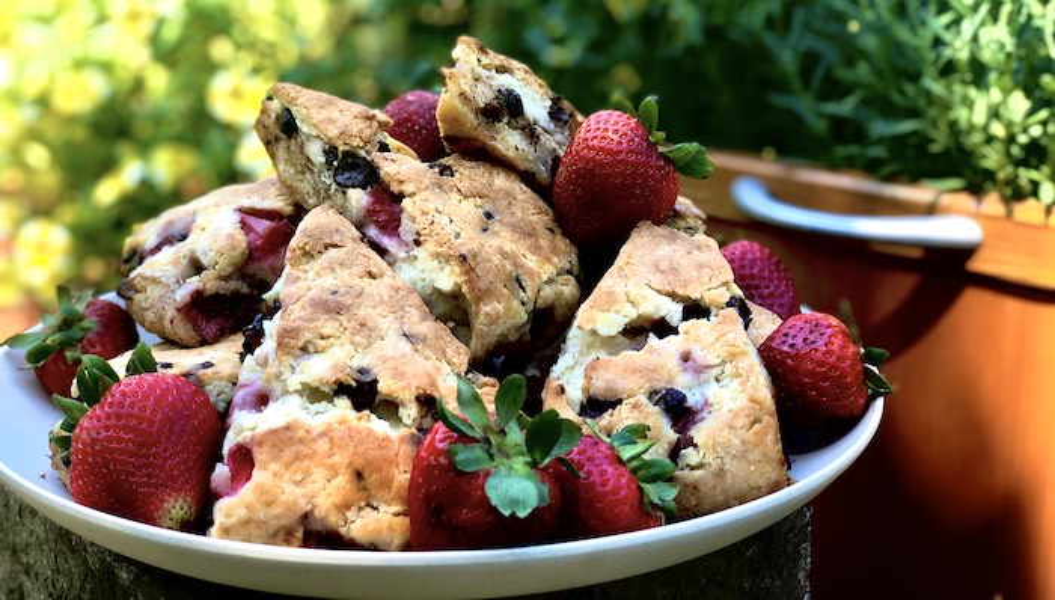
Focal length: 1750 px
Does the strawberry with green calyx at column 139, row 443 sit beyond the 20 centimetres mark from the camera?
yes

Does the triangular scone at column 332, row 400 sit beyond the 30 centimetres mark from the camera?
yes

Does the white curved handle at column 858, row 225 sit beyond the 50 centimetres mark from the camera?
yes

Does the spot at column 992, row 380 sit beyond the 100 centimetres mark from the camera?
no

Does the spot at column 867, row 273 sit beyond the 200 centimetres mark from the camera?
no

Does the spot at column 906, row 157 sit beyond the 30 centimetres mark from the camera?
yes

